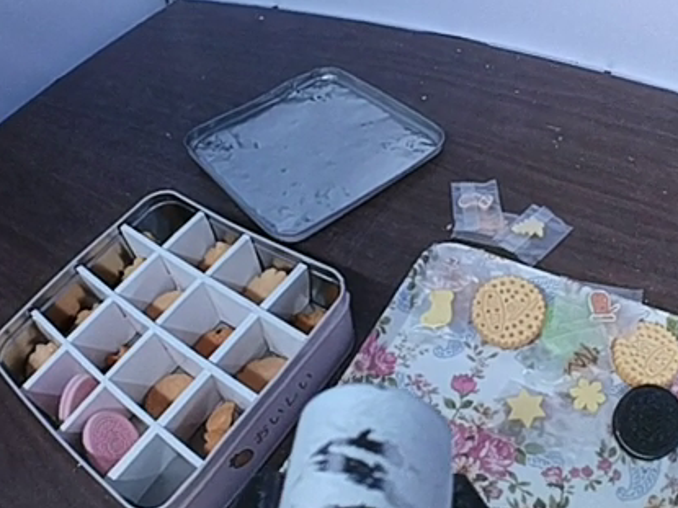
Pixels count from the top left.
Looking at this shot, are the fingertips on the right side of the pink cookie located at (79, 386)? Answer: yes
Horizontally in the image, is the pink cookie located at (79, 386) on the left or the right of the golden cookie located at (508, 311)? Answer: left
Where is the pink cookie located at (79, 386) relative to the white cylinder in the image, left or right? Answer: left
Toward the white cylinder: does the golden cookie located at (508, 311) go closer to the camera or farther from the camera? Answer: closer
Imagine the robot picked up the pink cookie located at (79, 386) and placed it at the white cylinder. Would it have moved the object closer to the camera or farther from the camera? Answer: closer
